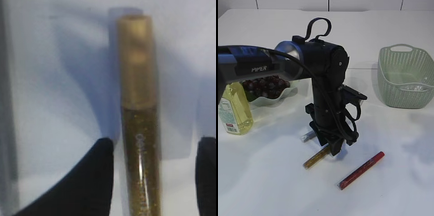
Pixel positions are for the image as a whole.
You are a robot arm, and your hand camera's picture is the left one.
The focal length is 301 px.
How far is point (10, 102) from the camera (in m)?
0.114
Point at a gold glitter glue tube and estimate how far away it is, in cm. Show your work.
Pixel: (138, 126)
Opposite edges: (121, 125), (159, 124)
Apparent size = √((159 - 121)² + (125 - 124)²) = 38 px
Physical size ≈ 1.4 cm
Depth = focal length · physical size / apparent size = 301 · 1.4 / 38 = 11.1 cm
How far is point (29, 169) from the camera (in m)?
0.126
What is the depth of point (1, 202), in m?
0.125
